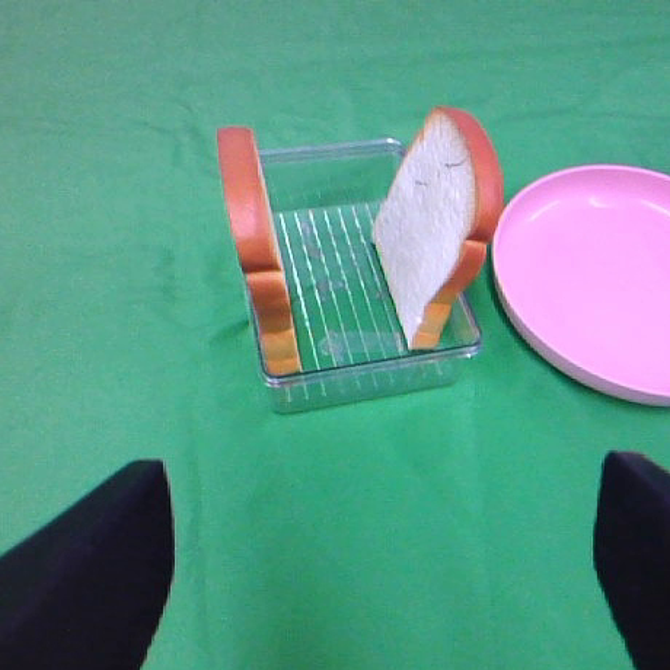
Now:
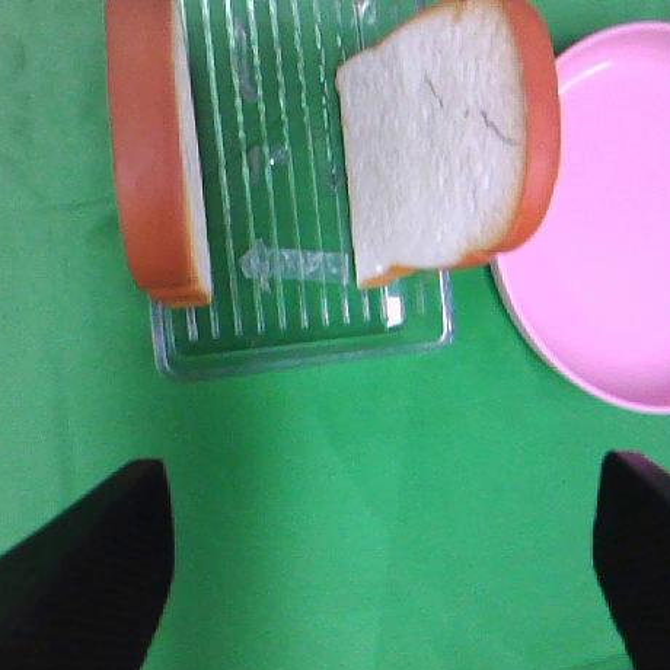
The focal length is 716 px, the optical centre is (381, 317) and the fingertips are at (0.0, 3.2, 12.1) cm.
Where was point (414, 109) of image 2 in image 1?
[414, 204]
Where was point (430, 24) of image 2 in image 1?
[410, 154]
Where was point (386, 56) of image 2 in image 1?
[393, 193]
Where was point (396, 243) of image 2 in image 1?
[424, 289]
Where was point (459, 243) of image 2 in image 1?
[456, 244]
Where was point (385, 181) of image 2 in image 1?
[409, 261]
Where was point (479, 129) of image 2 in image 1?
[446, 174]
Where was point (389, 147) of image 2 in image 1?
[407, 240]
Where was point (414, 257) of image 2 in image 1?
[435, 284]
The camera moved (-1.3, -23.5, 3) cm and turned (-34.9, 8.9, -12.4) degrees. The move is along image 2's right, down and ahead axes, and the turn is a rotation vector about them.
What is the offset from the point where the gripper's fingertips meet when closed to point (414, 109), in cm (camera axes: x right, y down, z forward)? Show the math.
In image 1: (414, 204)
Lens distortion: small
With the camera's turn undone = (414, 204) rotated by (34.9, -8.9, 12.4) degrees = (384, -368)
Shift in y = -368 - 109 = -477 px
Pixels from centre = -368 - 317 = -685 px
Depth = (focal length · move down - pixels from centre · move ahead) / shift = (716 · (-23.5) - (-685) · 3) / (-477) = (-16826 - (-2055)) / (-477) = -14771 / (-477) = 31.0 cm
Right of the camera = (x - centre x) · depth / focal length = (414 - 381) · 31.0 / 716 = 1.4 cm
Down from the camera = (y - centre y) · depth / focal length = (109 - 317) · 31.0 / 716 = -9.0 cm
From the fingertips = (right, down, depth) - fingertips = (1.4, -9.0, 31.0) - (0.0, 3.2, 12.1) = (1.4, -12.2, 18.9) cm
Between the fingers? no
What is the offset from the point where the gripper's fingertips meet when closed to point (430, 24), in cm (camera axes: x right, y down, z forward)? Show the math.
In image 1: (410, 154)
Lens distortion: small
With the camera's turn undone = (410, 154) rotated by (34.9, -8.9, 12.4) degrees = (396, -465)
Shift in y = -465 - 24 = -489 px
Pixels from centre = -465 - 317 = -782 px
Depth = (focal length · move down - pixels from centre · move ahead) / shift = (716 · (-23.5) - (-782) · 3) / (-489) = (-16826 - (-2346)) / (-489) = -14480 / (-489) = 29.6 cm
Right of the camera = (x - centre x) · depth / focal length = (430 - 381) · 29.6 / 716 = 2.0 cm
Down from the camera = (y - centre y) · depth / focal length = (24 - 317) · 29.6 / 716 = -12.1 cm
From the fingertips = (right, down, depth) - fingertips = (2.0, -12.1, 29.6) - (0.0, 3.2, 12.1) = (2.0, -15.3, 17.5) cm
Between the fingers? no
